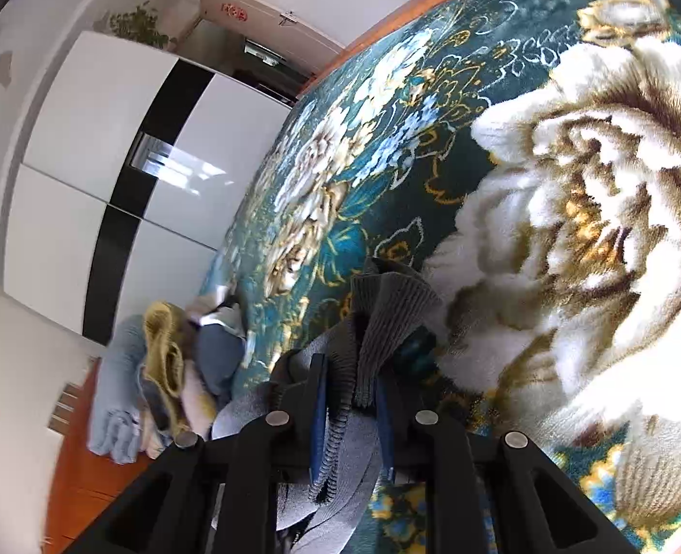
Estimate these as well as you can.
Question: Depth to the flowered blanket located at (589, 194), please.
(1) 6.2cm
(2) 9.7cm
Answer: 2

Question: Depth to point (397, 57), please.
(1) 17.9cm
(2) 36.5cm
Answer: 2

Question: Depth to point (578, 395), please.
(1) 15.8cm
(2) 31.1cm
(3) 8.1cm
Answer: 3

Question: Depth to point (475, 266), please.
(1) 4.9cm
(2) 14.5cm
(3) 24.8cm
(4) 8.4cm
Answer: 2

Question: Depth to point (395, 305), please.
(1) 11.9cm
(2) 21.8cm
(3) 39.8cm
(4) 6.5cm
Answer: 1

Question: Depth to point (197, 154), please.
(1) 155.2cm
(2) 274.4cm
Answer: 1

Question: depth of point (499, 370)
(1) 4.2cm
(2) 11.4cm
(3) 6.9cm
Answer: 2

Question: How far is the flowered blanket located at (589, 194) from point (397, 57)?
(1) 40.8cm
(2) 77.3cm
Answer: 1

